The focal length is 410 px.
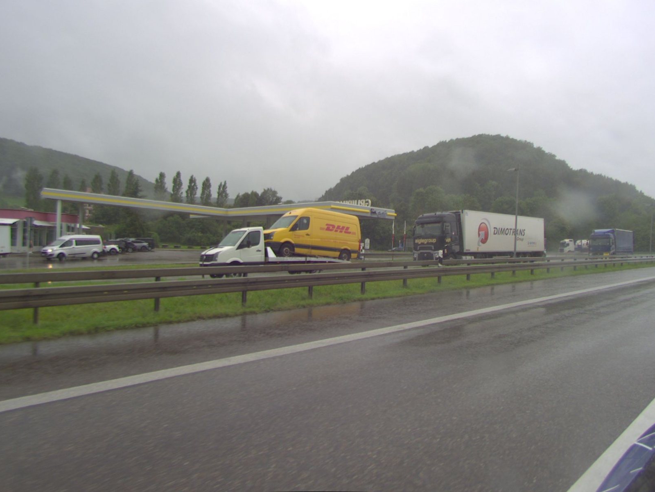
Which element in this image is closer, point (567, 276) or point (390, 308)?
point (390, 308)

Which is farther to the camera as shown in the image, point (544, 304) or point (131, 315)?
point (544, 304)

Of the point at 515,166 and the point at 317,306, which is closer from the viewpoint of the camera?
the point at 317,306

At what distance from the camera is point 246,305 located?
931 centimetres

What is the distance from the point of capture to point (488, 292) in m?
12.4

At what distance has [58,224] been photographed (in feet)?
152

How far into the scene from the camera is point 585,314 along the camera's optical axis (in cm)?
883

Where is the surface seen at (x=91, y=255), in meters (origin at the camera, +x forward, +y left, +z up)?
(39.54, 23.16, -0.91)

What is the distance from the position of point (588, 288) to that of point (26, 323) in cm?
1619

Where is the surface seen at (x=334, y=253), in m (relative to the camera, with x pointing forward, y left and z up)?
(20.73, -0.35, -0.35)

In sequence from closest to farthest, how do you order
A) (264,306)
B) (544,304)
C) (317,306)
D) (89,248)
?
1. (264,306)
2. (317,306)
3. (544,304)
4. (89,248)

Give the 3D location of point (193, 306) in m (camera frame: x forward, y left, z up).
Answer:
(8.81, 2.92, -1.26)

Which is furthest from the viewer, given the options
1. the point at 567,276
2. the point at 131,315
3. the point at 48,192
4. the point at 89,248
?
the point at 48,192

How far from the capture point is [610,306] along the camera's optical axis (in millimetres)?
10201

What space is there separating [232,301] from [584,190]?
988cm

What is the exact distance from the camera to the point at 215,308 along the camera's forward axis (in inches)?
341

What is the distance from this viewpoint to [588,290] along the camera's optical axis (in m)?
13.9

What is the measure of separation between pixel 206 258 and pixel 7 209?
127ft

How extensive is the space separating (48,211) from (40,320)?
47.8 metres

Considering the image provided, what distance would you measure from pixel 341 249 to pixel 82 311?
13589 millimetres

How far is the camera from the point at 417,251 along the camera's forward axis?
2847 centimetres

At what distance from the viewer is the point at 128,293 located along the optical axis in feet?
24.4

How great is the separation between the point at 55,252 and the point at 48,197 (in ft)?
42.7
